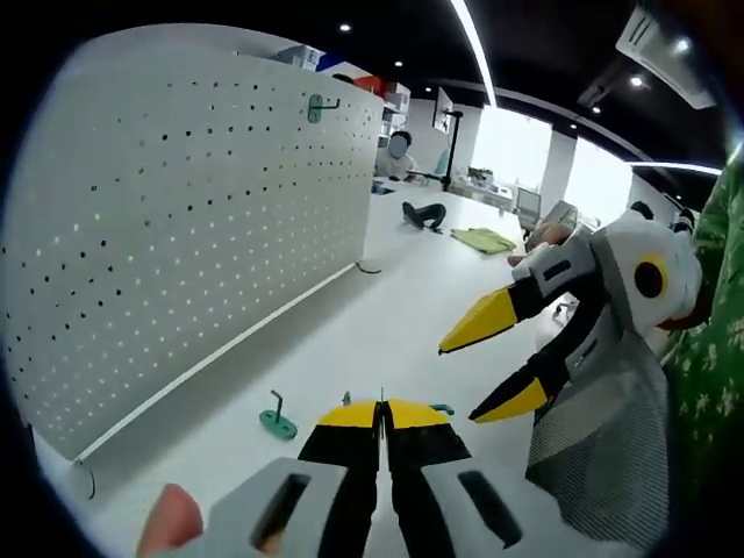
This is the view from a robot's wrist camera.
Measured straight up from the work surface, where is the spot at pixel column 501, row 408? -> roughly 15.9 cm
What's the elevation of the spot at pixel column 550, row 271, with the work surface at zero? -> roughly 22.2 cm
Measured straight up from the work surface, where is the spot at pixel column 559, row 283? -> roughly 21.8 cm
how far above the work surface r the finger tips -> roughly 15.7 cm
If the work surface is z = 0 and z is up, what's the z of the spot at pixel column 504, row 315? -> roughly 19.6 cm
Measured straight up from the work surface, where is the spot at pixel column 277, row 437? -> roughly 0.0 cm
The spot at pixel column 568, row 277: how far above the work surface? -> roughly 22.2 cm
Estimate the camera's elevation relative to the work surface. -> roughly 26.6 cm
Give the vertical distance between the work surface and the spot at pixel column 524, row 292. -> roughly 20.8 cm
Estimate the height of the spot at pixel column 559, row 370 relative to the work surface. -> roughly 17.8 cm
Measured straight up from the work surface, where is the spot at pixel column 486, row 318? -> roughly 19.2 cm
